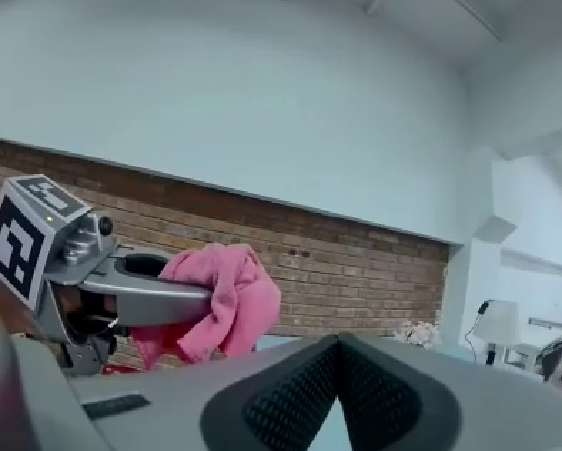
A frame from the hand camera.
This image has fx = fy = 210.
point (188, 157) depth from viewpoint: 0.918 metres
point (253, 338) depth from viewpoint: 0.177 metres
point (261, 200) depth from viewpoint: 1.082 metres
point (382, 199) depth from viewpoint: 1.023 metres
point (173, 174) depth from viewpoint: 0.908 metres
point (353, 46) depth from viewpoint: 1.062 metres
